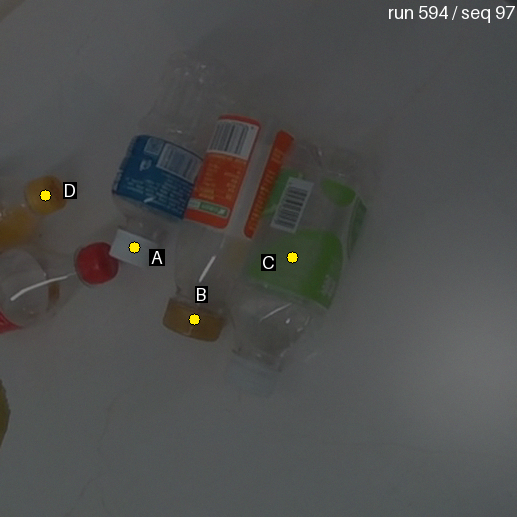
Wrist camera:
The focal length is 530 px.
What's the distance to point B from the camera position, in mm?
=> 340mm
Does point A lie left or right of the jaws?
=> left
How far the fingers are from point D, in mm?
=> 368mm
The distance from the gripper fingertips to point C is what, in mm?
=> 219mm
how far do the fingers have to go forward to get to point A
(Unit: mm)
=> 249mm
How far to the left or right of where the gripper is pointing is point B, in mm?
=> left by 44mm
